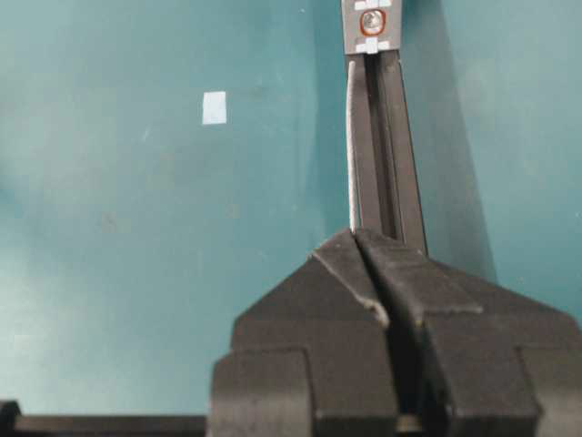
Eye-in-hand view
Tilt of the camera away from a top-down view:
29°
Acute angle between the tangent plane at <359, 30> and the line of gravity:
1°
